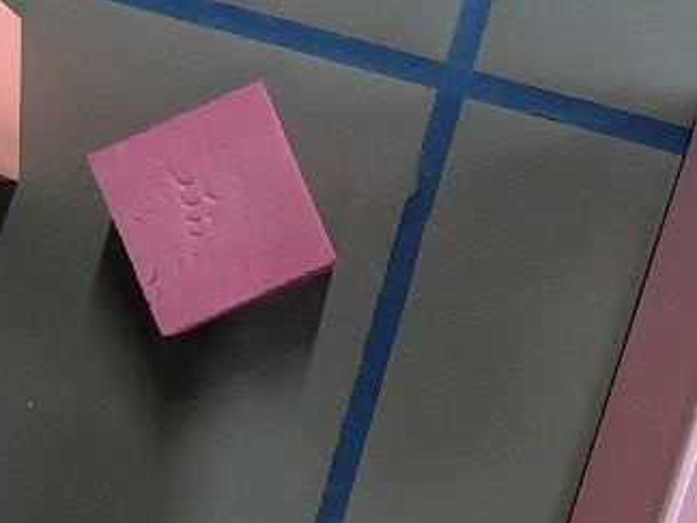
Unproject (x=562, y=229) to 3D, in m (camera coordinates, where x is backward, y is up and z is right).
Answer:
(-0.372, 0.012, 0.078)

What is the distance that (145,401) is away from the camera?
1.197 feet

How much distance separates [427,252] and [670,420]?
4.43 inches

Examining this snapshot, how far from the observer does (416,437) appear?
0.368 m

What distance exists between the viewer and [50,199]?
0.366 metres

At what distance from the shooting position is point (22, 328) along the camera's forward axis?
36.4 cm

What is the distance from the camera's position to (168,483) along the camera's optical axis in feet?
1.195

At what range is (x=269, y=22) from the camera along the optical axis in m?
0.371

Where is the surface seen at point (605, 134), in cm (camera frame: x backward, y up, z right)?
(-37.4, 4.6, 9.3)

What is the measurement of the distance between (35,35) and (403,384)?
0.616ft

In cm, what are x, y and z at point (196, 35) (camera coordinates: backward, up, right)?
(-37.0, 8.3, -5.6)

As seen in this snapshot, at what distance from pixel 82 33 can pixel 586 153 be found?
0.625ft

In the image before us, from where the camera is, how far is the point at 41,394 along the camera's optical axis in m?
0.364

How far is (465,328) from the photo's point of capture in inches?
14.55

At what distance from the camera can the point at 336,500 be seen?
0.366m

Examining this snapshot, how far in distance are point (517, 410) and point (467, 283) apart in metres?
0.050

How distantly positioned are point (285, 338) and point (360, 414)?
0.040 meters

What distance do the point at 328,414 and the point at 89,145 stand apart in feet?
0.438
